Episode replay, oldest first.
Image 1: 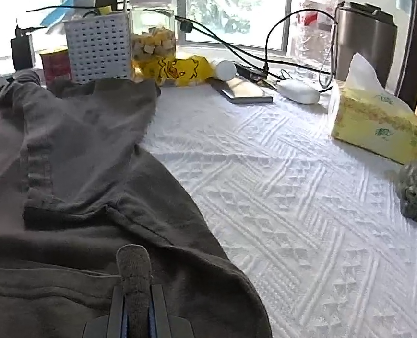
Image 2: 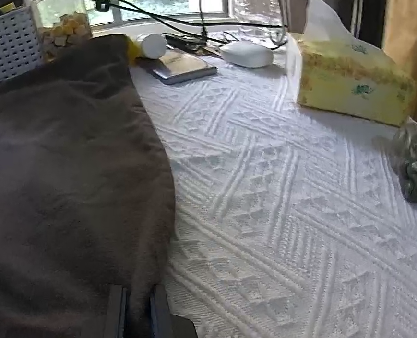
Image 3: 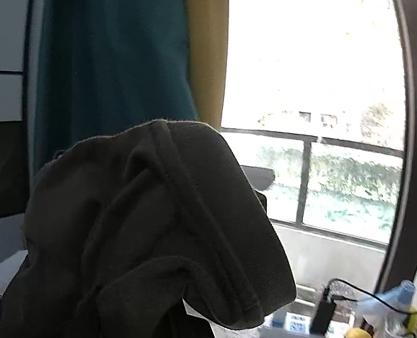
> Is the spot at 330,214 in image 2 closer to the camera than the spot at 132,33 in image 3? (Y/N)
Y
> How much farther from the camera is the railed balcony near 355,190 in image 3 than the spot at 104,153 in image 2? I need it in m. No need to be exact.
1.67 m
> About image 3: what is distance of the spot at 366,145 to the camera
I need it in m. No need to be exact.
1.82 m
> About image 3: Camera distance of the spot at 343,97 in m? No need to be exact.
1.91 m
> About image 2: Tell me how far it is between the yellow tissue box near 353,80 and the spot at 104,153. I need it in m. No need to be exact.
0.21 m
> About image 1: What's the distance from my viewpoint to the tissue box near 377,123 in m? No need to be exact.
0.29 m
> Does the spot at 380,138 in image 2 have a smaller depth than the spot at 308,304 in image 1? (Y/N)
N
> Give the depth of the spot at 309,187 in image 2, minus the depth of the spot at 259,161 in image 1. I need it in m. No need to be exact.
-0.09 m
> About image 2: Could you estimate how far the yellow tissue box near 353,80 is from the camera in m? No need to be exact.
0.23 m
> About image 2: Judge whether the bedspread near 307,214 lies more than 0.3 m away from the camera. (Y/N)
N
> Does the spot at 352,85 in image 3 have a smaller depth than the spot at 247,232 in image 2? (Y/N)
N
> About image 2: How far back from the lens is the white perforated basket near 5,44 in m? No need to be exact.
0.28 m
